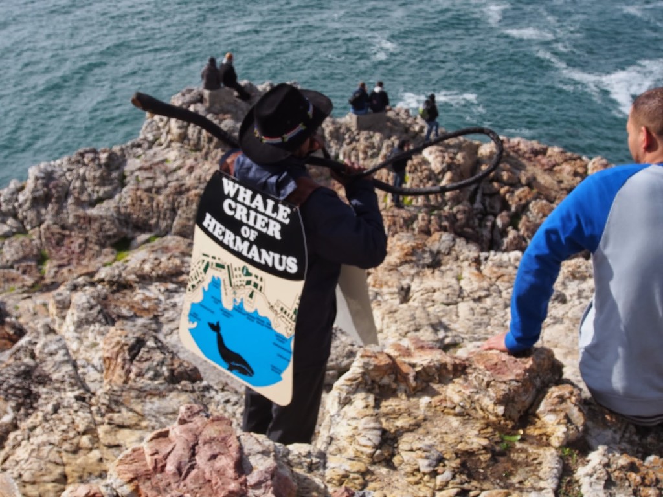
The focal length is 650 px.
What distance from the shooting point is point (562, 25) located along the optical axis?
4669 centimetres

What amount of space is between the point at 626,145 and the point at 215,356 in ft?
109

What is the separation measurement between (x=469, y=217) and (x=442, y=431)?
13.6 metres

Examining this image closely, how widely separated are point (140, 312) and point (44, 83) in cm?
3855

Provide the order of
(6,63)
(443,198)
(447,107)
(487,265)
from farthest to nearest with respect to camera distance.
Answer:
(6,63), (447,107), (443,198), (487,265)

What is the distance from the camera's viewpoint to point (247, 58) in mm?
42906

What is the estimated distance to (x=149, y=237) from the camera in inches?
572

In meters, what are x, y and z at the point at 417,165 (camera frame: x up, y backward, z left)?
(2.29, -18.20, -2.38)

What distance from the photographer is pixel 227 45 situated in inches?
1759

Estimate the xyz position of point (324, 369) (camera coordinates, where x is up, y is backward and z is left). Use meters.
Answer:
(-0.96, -5.19, 0.06)

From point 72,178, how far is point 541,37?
37.7 metres

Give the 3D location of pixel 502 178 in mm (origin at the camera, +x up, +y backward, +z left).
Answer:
(2031, -19109, -4997)

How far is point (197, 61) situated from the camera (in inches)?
1684

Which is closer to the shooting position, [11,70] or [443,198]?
[443,198]

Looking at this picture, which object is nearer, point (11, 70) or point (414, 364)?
point (414, 364)

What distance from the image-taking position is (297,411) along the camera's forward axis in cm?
518

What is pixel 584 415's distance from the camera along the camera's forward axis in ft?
14.8

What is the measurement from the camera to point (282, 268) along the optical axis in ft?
14.8

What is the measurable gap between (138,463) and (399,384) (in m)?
2.08

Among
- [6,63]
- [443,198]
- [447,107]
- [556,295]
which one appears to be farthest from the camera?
[6,63]

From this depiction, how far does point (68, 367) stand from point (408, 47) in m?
41.3

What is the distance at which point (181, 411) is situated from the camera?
3.91m
